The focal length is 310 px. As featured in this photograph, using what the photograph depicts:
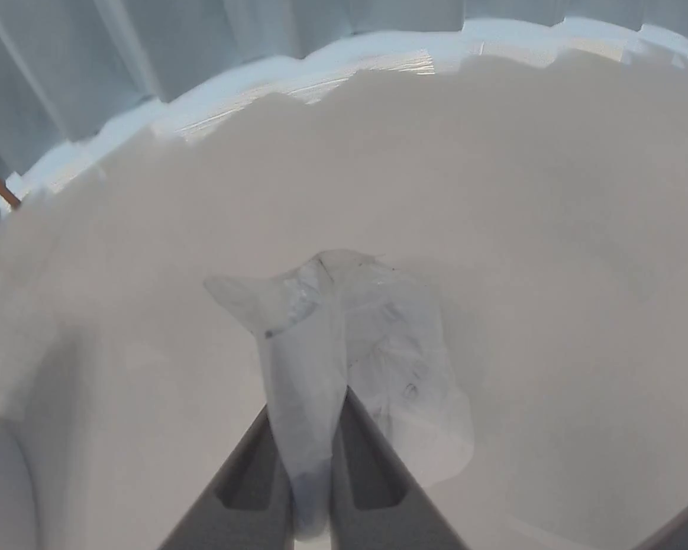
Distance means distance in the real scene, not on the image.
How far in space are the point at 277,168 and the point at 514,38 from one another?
44.3 cm

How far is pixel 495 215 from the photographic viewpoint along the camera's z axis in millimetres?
209

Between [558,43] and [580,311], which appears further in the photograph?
[558,43]

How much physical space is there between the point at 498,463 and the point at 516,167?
216mm

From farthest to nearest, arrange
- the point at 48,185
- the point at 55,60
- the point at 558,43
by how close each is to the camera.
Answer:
1. the point at 48,185
2. the point at 558,43
3. the point at 55,60

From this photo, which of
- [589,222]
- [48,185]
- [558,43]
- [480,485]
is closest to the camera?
[480,485]

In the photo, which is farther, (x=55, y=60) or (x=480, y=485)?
(x=55, y=60)

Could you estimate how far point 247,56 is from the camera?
1.348ft

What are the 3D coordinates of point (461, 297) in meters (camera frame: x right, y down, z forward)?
(0.071, 0.014, 0.182)

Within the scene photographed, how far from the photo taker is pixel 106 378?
18.9cm

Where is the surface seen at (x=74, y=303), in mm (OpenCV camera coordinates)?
(-262, 36, 237)

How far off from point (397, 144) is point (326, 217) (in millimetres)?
107

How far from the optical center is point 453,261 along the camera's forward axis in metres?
0.196

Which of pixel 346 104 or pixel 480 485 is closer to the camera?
pixel 480 485

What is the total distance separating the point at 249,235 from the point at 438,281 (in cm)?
15.0

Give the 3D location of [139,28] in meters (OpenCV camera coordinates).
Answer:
(-0.264, -0.316, 0.269)

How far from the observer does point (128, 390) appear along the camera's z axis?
18.3 centimetres

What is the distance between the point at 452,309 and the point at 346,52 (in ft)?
1.447

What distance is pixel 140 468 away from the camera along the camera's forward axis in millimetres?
152

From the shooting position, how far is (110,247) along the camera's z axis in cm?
27.1

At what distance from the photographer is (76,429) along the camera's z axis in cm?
16.9

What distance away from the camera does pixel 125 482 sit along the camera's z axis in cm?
14.8

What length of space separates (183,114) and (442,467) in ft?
1.759
